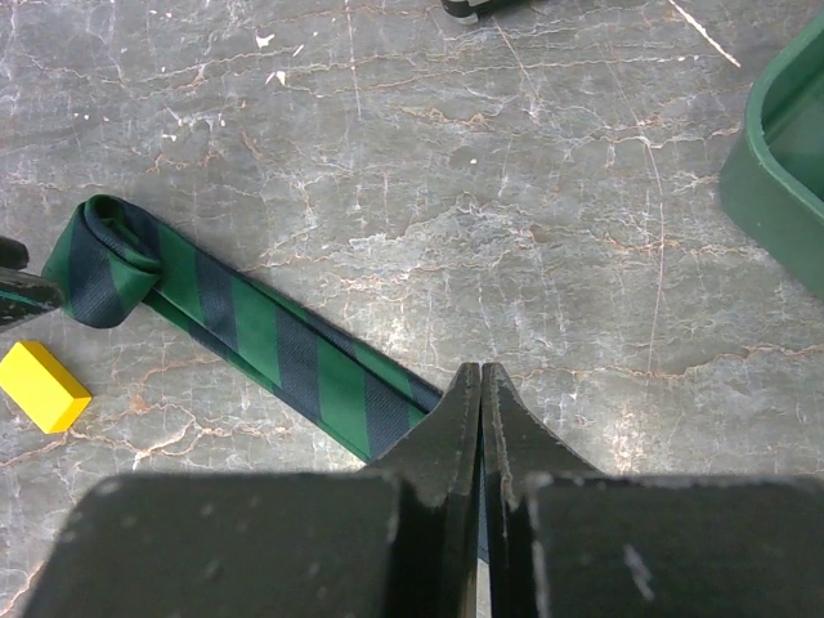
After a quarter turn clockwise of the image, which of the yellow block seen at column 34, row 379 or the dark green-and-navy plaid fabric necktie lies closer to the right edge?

the dark green-and-navy plaid fabric necktie

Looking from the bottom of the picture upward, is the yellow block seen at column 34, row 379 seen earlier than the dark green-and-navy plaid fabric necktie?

yes

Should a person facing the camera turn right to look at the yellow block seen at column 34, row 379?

yes

